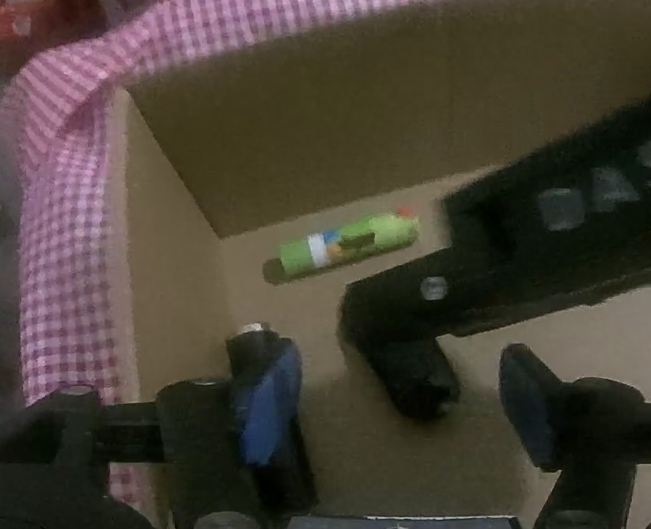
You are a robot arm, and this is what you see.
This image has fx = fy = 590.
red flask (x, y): not in view
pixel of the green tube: 349,245
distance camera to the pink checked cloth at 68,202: 29.2 centimeters
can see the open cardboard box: yes
